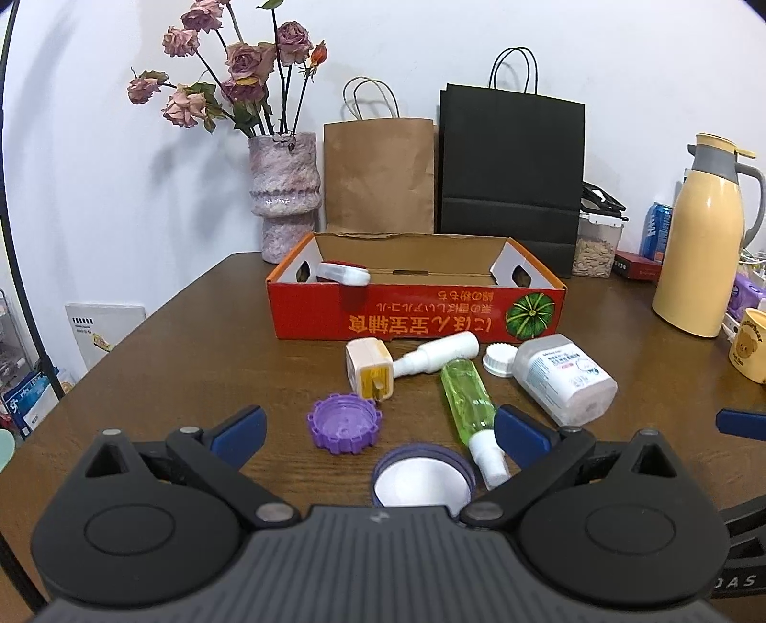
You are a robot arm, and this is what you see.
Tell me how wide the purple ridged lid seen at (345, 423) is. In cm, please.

It's about 5.3 centimetres across.

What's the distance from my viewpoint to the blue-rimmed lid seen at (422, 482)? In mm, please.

Somewhere near 215 millimetres.

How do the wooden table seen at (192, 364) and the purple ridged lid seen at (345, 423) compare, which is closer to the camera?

The purple ridged lid is nearer the lens.

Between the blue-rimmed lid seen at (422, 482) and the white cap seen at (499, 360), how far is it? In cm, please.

Best guess: 15.8 centimetres.

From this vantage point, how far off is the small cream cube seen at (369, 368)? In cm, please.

Close to 28.4 centimetres.

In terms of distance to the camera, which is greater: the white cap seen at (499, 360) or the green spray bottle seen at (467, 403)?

The white cap, I'd say.

